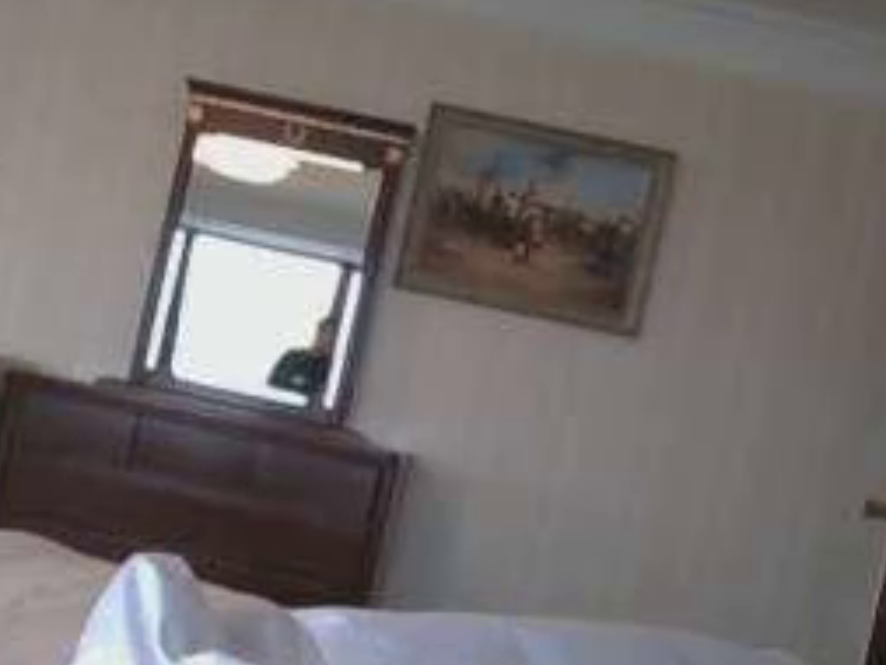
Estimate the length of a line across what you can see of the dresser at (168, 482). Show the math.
True size ≈ 109.0 cm
Opposite edges: (0, 443), (382, 532)
Apparent size = √((382 − 0)² + (532 − 443)²) = 392 px
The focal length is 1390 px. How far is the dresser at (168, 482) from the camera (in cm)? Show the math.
Distance from the camera = focal length × true size ÷ apparent size = 1390 × 109.0 ÷ 392 = 386.5 cm
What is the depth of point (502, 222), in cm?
423.6
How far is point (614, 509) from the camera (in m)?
4.241
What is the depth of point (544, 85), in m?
4.237
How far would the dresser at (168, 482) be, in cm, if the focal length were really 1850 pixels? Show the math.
Distance from the camera = focal length × true size ÷ apparent size = 1850 × 109.0 ÷ 392 = 514.4 cm
